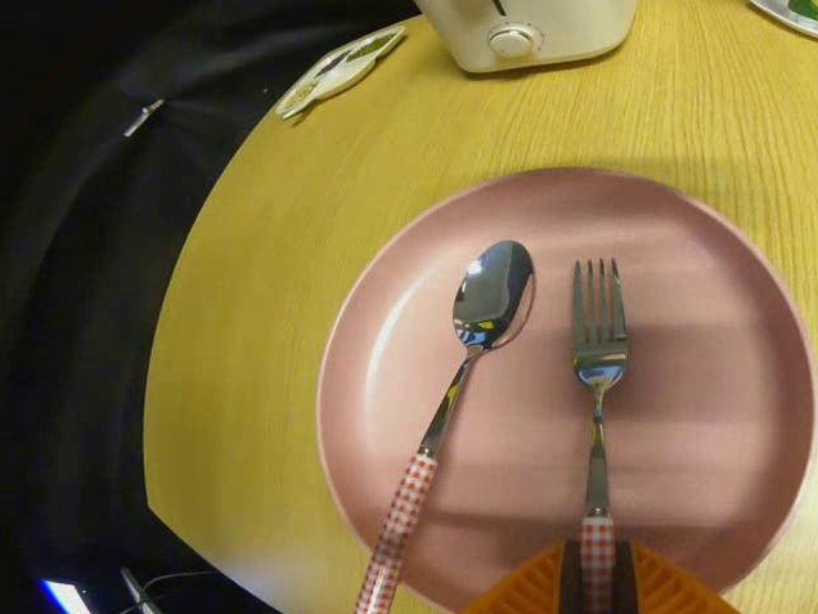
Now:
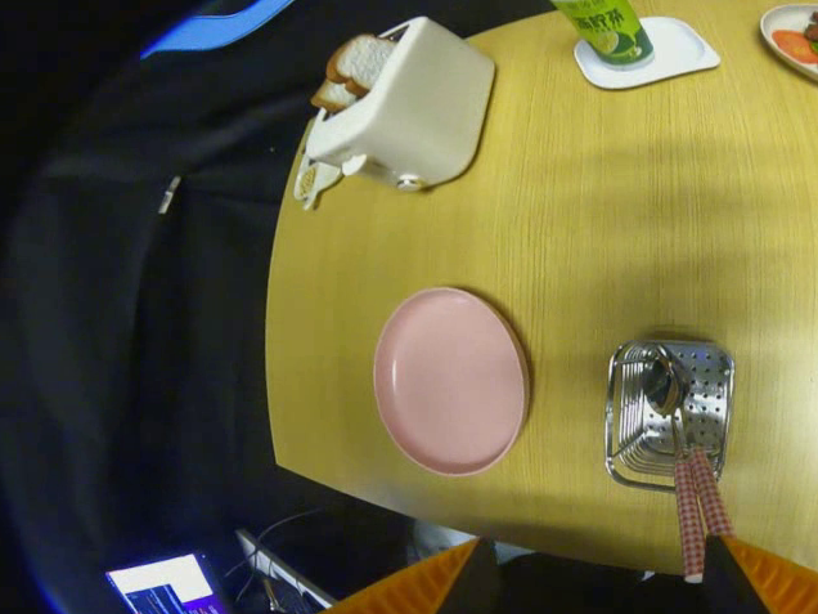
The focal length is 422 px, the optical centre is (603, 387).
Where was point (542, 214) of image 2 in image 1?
[762, 123]
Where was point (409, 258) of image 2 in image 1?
[455, 156]
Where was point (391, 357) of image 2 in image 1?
[366, 332]
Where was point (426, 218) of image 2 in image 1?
[506, 105]
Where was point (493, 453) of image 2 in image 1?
hidden
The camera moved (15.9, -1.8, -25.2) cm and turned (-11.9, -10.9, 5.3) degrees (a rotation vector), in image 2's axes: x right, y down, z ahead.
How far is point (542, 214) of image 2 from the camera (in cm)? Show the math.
Match in image 1: (762, 123)
Lens distortion: too large to triangulate
Depth ~ 37.3 cm
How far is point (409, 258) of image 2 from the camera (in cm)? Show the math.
Match in image 1: (455, 156)
Lens distortion: too large to triangulate
Depth ~ 43.6 cm
